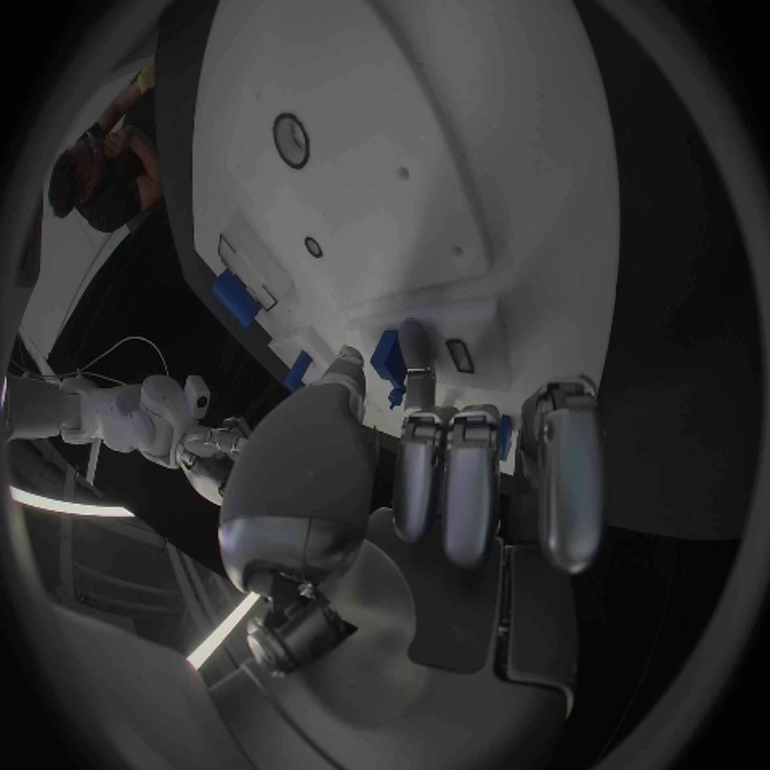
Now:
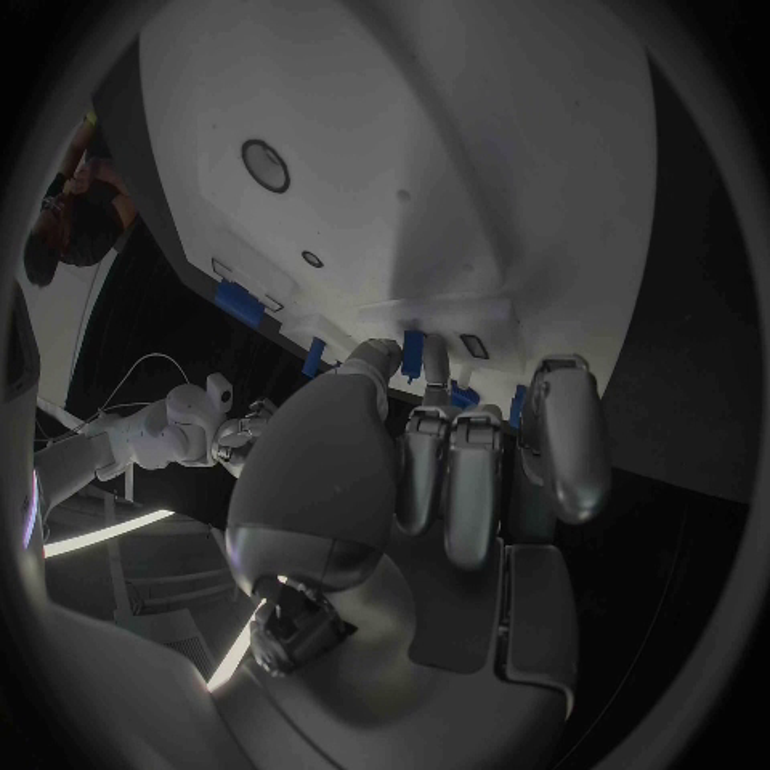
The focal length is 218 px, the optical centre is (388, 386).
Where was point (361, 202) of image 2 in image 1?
[367, 181]
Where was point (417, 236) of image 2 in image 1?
[412, 218]
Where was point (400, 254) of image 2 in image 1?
[395, 239]
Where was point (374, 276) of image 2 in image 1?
[368, 268]
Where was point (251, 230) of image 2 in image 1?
[262, 210]
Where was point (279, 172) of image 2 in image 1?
[302, 148]
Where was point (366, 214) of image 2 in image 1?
[369, 194]
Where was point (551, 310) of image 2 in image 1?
[536, 310]
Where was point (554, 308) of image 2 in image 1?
[539, 308]
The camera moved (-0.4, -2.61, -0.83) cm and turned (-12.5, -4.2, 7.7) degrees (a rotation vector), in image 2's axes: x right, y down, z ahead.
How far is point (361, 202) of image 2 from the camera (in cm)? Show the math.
Match in image 1: (367, 181)
Lens distortion: too large to triangulate
Estimated depth: about 6.4 cm
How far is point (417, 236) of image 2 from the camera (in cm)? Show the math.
Match in image 1: (412, 218)
Lens distortion: too large to triangulate
Estimated depth: about 6.9 cm
